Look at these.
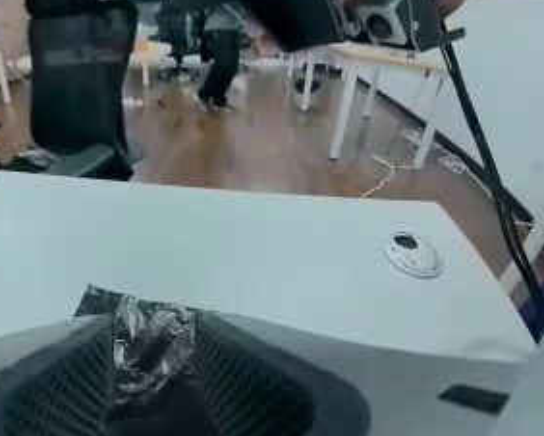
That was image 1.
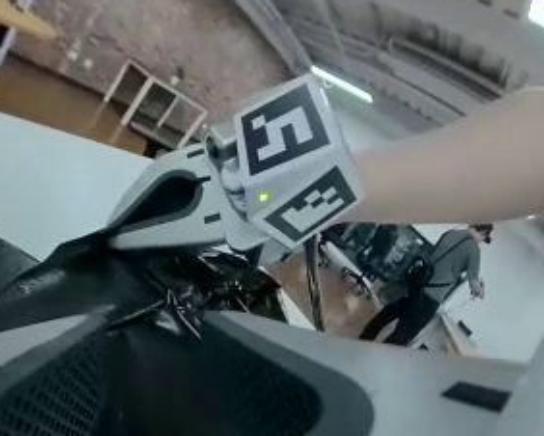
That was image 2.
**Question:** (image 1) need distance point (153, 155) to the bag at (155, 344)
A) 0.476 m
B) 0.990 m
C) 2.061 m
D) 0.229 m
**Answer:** C)

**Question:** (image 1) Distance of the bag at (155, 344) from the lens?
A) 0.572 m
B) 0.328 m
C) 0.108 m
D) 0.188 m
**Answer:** D)

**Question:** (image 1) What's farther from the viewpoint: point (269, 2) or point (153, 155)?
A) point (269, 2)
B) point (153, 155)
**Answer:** B)

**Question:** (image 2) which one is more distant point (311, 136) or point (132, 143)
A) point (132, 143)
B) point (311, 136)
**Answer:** A)

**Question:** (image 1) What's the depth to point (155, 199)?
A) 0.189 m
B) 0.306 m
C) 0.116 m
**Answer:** B)

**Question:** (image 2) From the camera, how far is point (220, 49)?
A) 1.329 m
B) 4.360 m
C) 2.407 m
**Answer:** B)

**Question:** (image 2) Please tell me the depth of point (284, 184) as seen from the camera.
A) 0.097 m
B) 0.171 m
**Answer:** B)

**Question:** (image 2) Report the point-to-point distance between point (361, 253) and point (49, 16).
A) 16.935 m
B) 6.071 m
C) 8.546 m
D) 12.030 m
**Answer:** B)

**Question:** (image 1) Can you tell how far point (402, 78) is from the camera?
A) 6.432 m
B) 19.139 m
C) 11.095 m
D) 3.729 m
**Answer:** D)

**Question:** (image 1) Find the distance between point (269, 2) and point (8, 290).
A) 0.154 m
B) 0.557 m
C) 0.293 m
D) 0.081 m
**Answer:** C)

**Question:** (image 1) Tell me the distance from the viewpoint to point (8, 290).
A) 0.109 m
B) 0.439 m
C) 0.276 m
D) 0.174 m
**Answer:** D)

